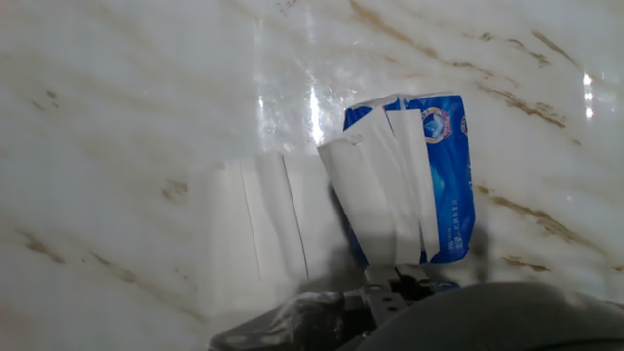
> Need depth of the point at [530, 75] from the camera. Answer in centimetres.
41.0 centimetres
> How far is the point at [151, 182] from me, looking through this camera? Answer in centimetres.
41.5 centimetres
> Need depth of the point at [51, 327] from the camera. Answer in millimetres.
418 millimetres
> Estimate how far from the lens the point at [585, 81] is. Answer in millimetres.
408 millimetres
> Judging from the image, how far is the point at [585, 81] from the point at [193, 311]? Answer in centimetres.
42.2 centimetres
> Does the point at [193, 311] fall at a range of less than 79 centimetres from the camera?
yes
